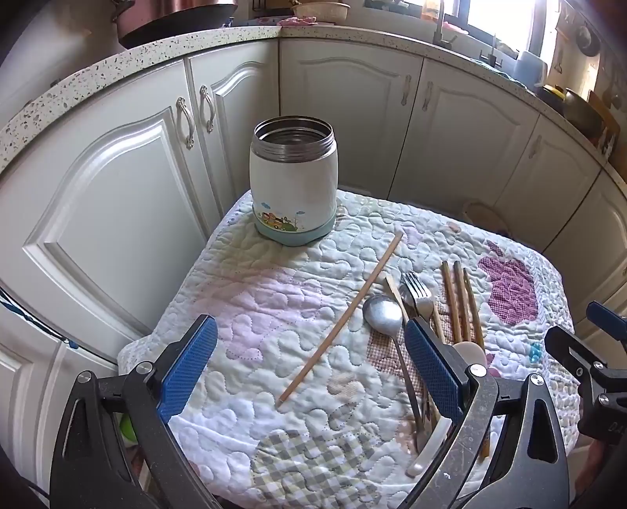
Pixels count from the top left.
What depth would a depth sensor at the camera report for the surface at (354,184)? [centimetres] Return JSON.
Answer:
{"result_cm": 94.6}
quick q: the surface at (356,243) farther from cam than the lone chopstick at (348,314)? Return JSON.
Answer:
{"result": true}
Estimate the depth separation of the surface at (490,136) relative to the surface at (455,296). [centimetres] Return JSON.
Answer:
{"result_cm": 32.8}
camera to the surface at (307,390) distance pls
[centimetres] Return JSON.
Answer:
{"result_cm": 19.0}
